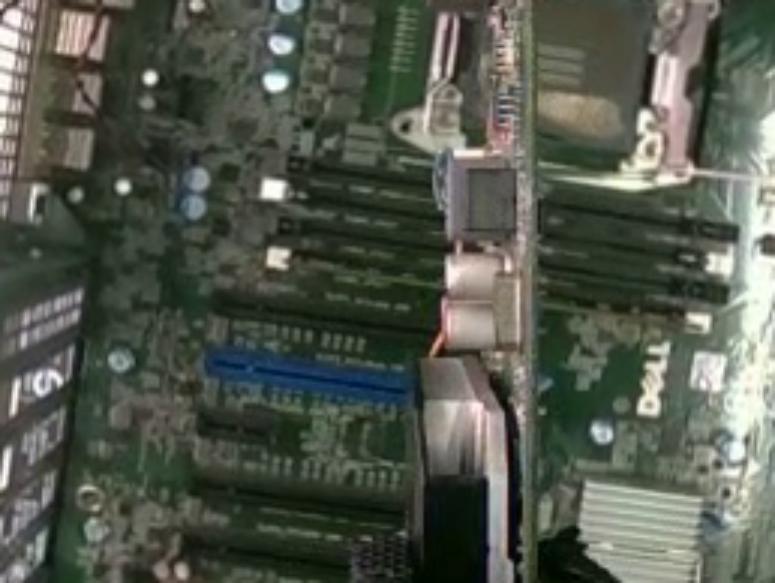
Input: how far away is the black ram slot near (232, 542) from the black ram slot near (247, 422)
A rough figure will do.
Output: ~42 millimetres
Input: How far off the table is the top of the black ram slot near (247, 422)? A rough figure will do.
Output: ~20 millimetres
